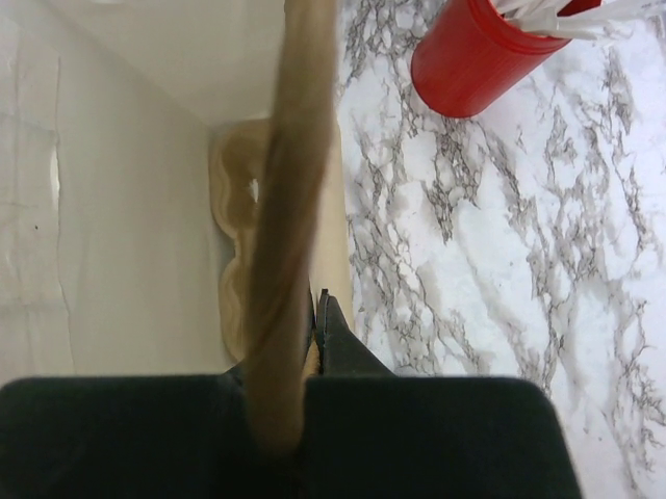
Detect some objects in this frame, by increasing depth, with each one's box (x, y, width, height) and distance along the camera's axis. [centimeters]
1. white plastic utensil: [512, 7, 98, 33]; 31.9 cm
2. red plastic cup: [411, 0, 190, 117]; 35.8 cm

